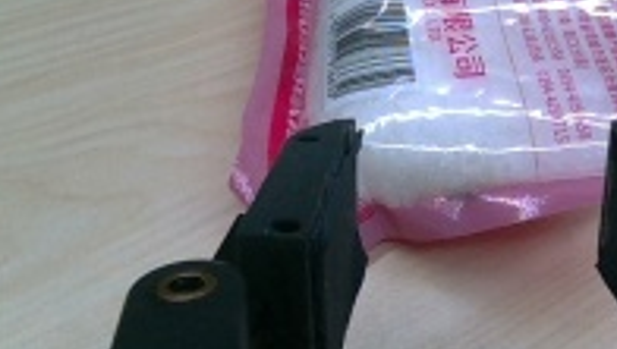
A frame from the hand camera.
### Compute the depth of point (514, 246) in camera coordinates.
roughly 17.2 cm

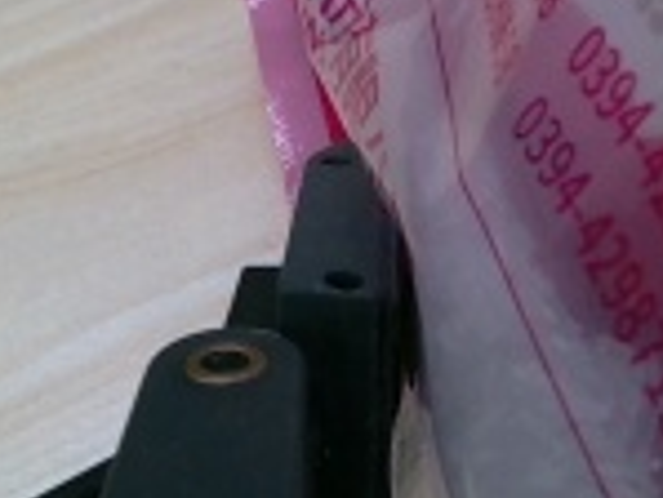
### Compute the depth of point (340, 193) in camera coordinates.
roughly 10.5 cm

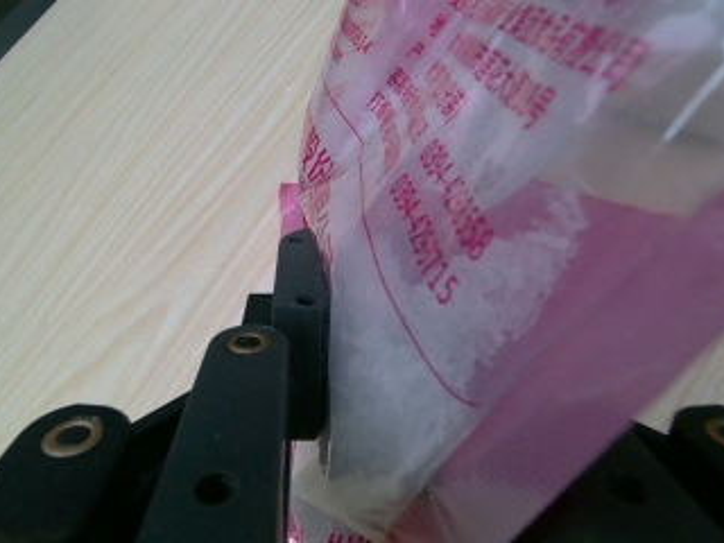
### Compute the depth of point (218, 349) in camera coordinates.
roughly 7.5 cm

